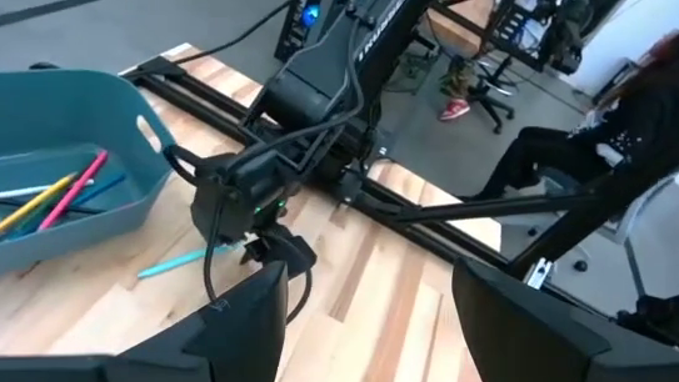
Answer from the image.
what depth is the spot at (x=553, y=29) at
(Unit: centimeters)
168.6
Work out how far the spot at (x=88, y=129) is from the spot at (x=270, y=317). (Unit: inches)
21.9
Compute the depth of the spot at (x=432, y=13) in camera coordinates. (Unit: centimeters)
170.5
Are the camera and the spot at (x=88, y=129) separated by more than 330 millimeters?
yes
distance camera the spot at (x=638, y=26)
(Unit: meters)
3.592
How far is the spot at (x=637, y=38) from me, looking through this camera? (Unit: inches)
142.8
